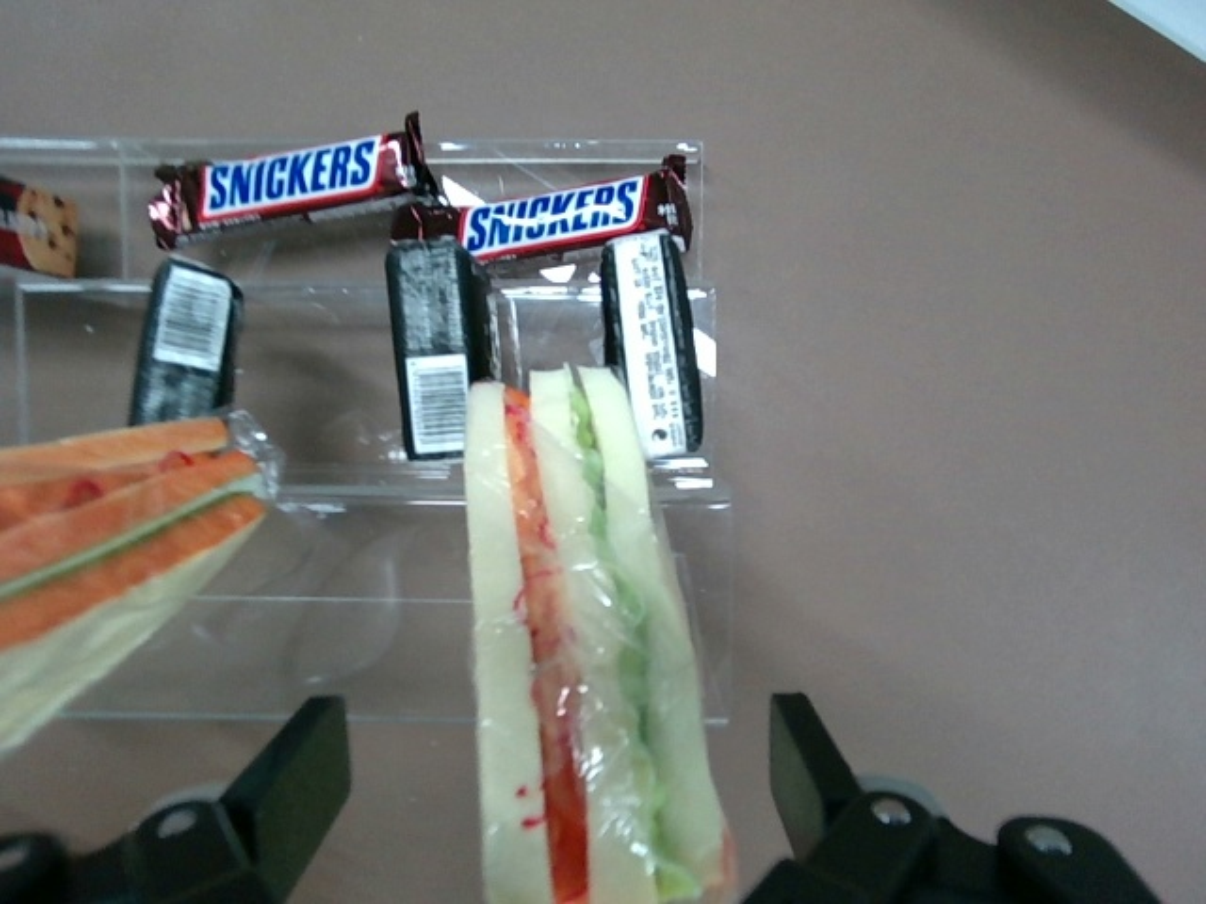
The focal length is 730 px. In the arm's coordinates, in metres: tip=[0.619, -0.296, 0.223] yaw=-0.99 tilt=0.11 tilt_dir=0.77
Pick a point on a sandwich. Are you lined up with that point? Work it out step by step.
Sandwich: at (583, 658)
Where the gripper would land: (565, 702)
Offset right in the picture ≈ 0.004 m
Offset up in the picture ≈ 0.007 m
Picture right, in the arm's axes = (cos(yaw), sin(yaw)) = (cos(-0.99), sin(-0.99)) = (0.549, -0.836)
Picture up, in the arm's axes = (-sin(yaw), cos(yaw)) = (0.836, 0.549)
Move = offset right * picture right + offset up * picture up = 0.004 * (0.549, -0.836) + 0.007 * (0.836, 0.549) = (0.008, 0.000) m
New position = tip + move = (0.619, -0.296) + (0.008, 0.000) = (0.627, -0.296) m
Distance to move = sqrt(0.008^2 + 0.000^2) = 0.008 m
Lined up (within 0.02 m)? 0.008 < 0.02, so yes
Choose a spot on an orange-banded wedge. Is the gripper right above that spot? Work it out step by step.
Orange-banded wedge: at (115, 548)
Where the gripper would land: (565, 702)
Offset right in the picture ≈ -0.121 m
Offset up in the picture ≈ 0.030 m
Picture right, in the arm's axes = (cos(yaw), sin(yaw)) = (cos(-0.99), sin(-0.99)) = (0.549, -0.836)
Picture up, in the arm's axes = (-sin(yaw), cos(yaw)) = (0.836, 0.549)
Move = offset right * picture right + offset up * picture up = -0.121 * (0.549, -0.836) + 0.030 * (0.836, 0.549) = (-0.041, 0.118) m
New position = tip + move = (0.619, -0.296) + (-0.041, 0.118) = (0.578, -0.178) m
Distance to move = sqrt((-0.041)^2 + 0.118^2) = 0.125 m
Lined up (within 0.02 m)? 0.125 >= 0.02, so no
